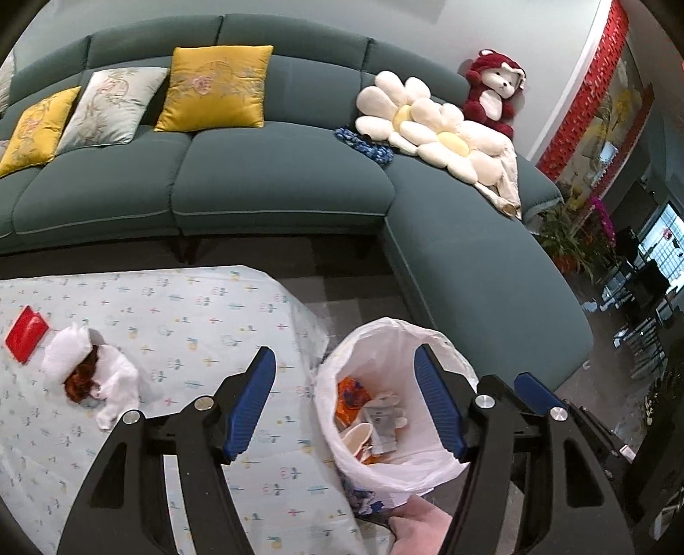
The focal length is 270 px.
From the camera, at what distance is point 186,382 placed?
0.912ft

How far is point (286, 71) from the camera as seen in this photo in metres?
0.91

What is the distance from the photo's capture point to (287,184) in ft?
2.38

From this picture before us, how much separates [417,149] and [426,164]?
92mm

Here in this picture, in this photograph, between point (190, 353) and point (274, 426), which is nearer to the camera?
point (274, 426)

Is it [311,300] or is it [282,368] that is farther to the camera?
[311,300]

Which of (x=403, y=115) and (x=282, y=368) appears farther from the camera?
(x=403, y=115)

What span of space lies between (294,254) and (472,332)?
2.439 ft

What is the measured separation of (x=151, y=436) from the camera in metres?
0.06

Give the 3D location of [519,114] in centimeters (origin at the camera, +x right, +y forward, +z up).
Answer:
(112.3, 120.6, 103.7)

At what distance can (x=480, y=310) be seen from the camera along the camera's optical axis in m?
0.59

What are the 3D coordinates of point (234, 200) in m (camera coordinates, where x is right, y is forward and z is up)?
(-0.295, 0.680, 0.212)

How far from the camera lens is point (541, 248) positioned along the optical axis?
2.964 feet

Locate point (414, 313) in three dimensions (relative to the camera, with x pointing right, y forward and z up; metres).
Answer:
(0.212, 0.761, -0.106)

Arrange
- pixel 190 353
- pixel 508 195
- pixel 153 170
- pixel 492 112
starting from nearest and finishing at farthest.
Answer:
pixel 190 353 < pixel 153 170 < pixel 508 195 < pixel 492 112

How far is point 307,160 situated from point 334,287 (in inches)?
18.71

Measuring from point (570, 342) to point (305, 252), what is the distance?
105.5cm

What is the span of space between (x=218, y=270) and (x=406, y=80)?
1.33 meters

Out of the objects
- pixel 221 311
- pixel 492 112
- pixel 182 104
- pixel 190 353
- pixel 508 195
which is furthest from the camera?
pixel 492 112

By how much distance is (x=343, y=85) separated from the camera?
3.368 ft

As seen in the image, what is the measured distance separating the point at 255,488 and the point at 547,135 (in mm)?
1913

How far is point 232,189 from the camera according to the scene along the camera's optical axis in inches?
26.30

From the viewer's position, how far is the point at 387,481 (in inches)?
9.27
